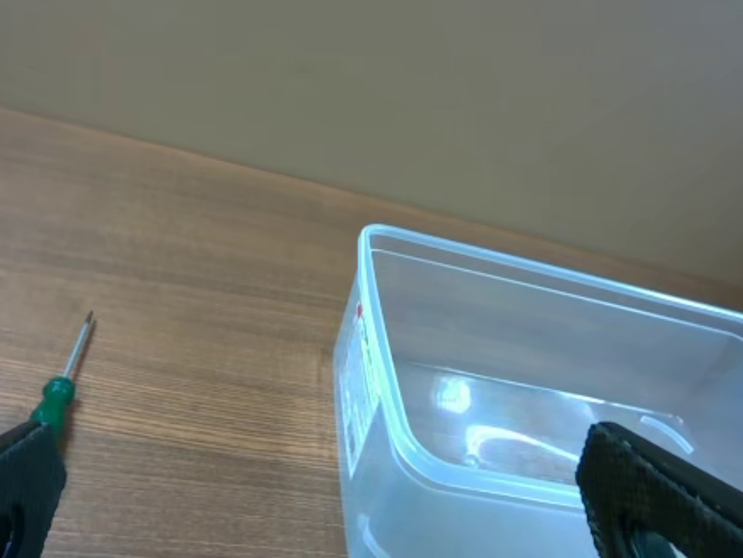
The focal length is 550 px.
[INFO] fingertips to the screwdriver at pixel (58, 394) along approach axis: 145 mm
[INFO] the container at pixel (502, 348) forward offset from the fingertips along the gripper's pointing direction: 246 mm
[INFO] TCP lateral offset to the container: 125 mm right
[INFO] the screwdriver at pixel (58, 394) left/right of gripper: Left
